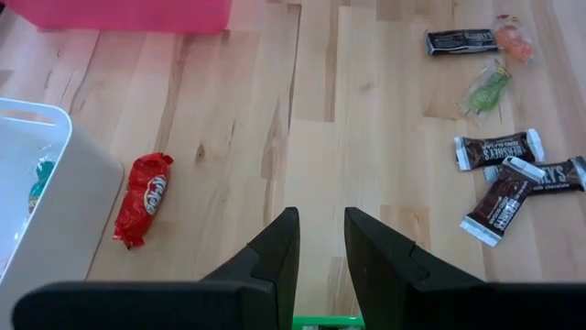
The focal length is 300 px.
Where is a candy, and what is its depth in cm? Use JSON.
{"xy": [149, 172], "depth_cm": 26.1}
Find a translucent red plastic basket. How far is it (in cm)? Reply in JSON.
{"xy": [198, 16], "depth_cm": 30.9}
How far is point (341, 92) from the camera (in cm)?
30.6
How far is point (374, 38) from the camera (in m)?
0.329
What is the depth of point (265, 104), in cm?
30.3
